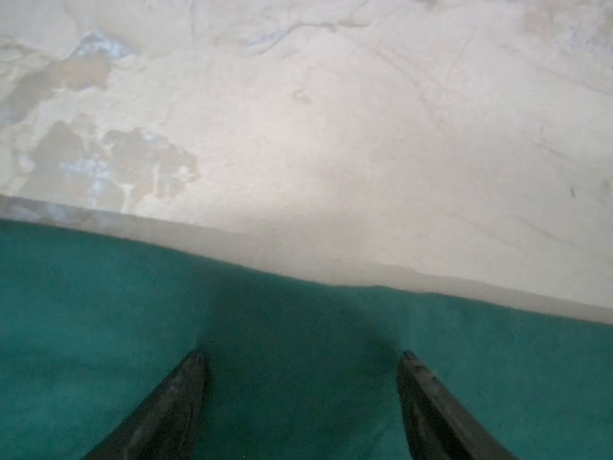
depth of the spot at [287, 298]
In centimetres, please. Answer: roughly 10cm
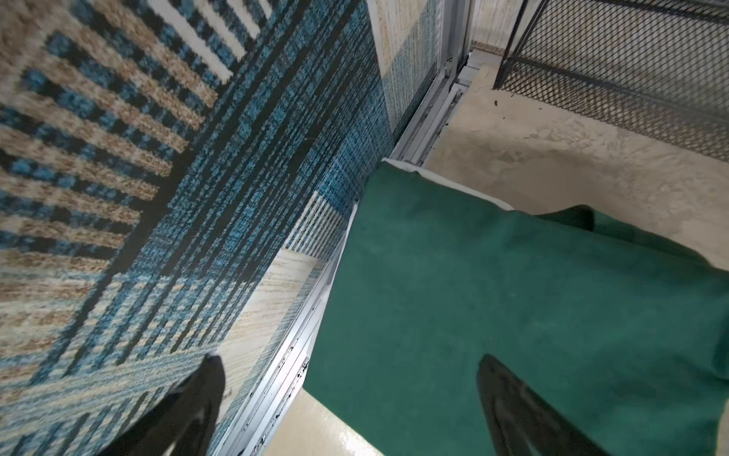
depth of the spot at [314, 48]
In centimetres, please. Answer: roughly 19cm
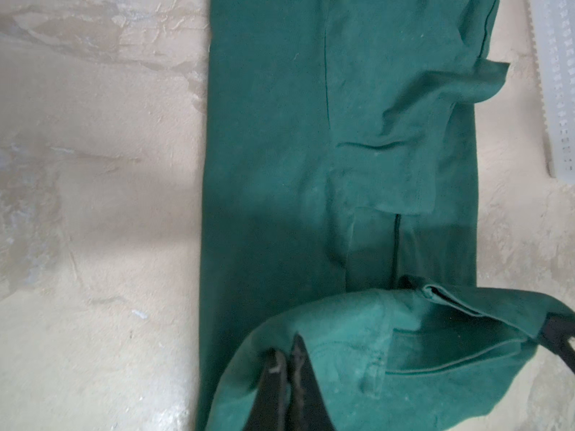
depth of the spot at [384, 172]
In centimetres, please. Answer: roughly 20cm
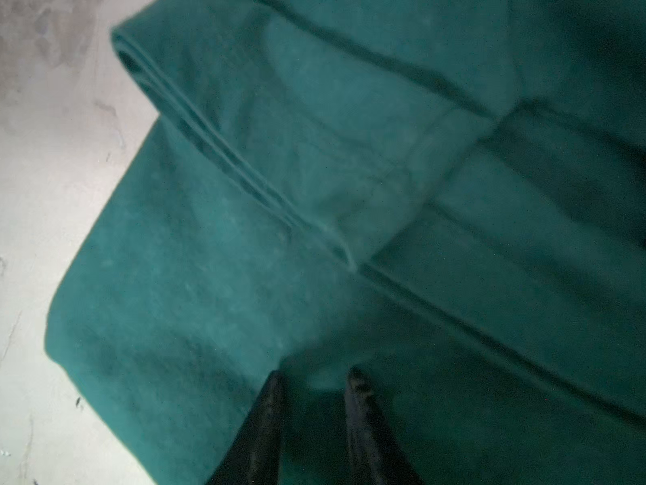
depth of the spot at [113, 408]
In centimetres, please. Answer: roughly 11cm
